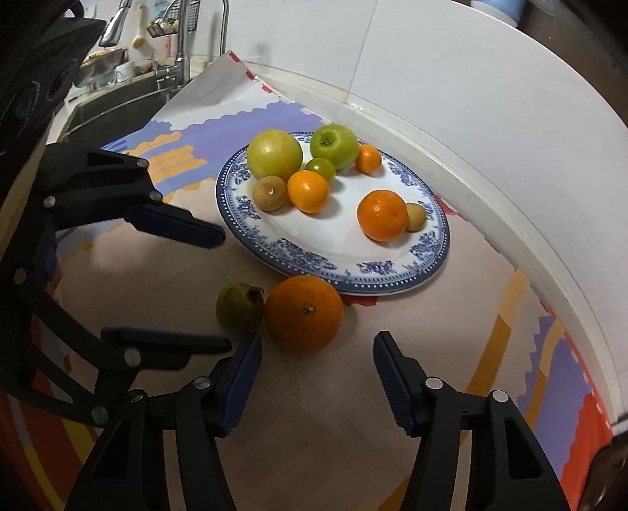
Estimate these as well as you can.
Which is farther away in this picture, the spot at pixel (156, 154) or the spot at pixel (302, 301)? spot at pixel (156, 154)
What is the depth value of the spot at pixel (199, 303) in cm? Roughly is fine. 14
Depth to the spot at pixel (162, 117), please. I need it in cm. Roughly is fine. 28
